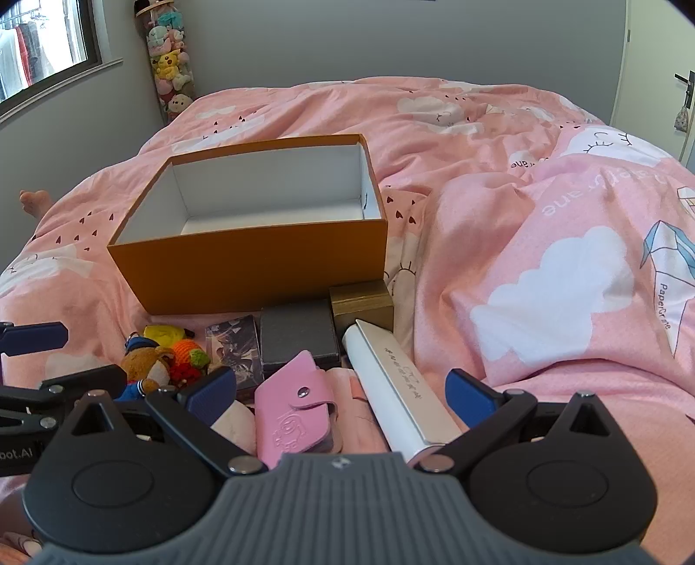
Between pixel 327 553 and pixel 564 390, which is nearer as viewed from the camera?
pixel 327 553

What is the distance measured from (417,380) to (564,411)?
182 mm

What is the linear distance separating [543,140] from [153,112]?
224.6cm

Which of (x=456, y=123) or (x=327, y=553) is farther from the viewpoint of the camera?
(x=456, y=123)

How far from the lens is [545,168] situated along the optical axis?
401 mm

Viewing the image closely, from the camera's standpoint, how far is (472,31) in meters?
1.417

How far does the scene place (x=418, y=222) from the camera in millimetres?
415

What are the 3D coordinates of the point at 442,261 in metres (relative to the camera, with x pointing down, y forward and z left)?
(-0.031, 0.319, -0.102)

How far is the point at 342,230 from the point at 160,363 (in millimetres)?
210

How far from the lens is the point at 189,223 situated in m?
0.488

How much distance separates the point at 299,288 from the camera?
0.343 metres

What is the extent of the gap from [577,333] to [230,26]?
7.749 ft

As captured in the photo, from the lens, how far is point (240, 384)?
0.293 meters

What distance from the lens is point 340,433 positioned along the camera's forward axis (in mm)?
218

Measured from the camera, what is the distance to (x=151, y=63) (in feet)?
4.815

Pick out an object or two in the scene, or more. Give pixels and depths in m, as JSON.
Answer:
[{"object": "pink wallet", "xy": [293, 412], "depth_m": 0.235}]

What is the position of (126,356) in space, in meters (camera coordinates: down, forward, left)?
(0.062, 0.262, 0.210)

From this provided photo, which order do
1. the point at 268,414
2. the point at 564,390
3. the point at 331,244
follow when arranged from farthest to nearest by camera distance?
the point at 331,244
the point at 268,414
the point at 564,390
